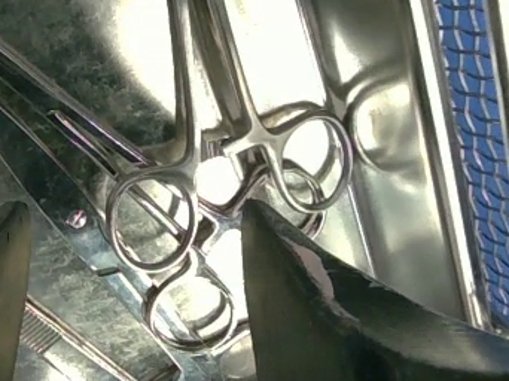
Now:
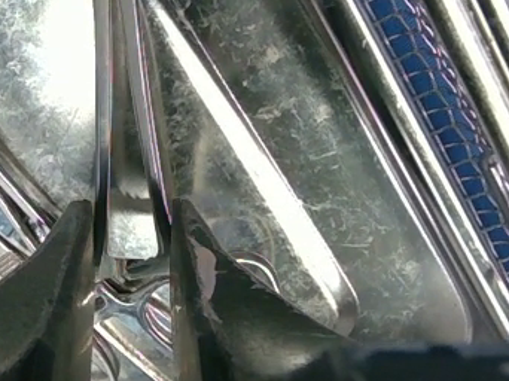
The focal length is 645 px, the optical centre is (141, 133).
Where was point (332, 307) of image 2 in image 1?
hidden
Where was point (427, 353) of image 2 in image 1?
on the gripper
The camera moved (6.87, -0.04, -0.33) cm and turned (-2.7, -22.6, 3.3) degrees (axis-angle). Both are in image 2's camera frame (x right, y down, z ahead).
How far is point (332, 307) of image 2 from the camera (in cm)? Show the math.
Match in image 1: hidden, so can't triangulate
Estimated depth: about 16.8 cm
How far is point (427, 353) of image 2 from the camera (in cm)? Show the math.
Match in image 1: it moves with the camera, so can't triangulate
Estimated depth: about 3.3 cm
